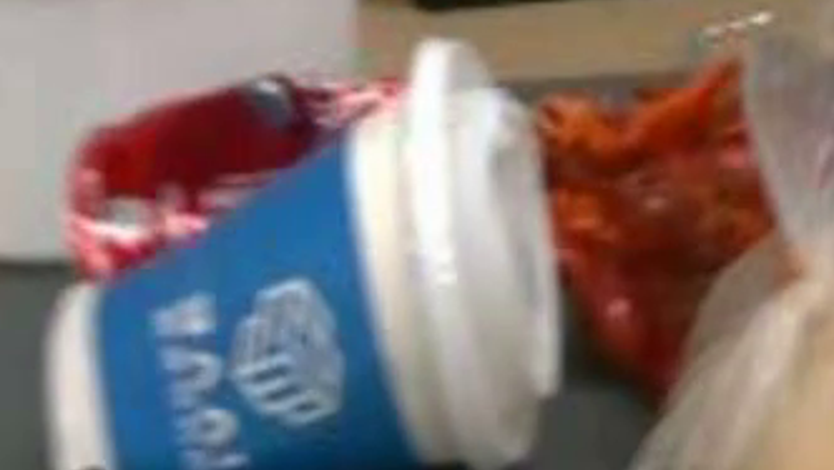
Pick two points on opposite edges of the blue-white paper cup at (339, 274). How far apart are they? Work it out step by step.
True size ≈ 13.4 cm
Endpoints: (56, 312), (549, 246)
Size in the image = √((549 − 56)² + (312 − 246)²) = 497 px
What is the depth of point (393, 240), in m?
0.298
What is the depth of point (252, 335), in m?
0.309
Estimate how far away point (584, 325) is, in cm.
40.6
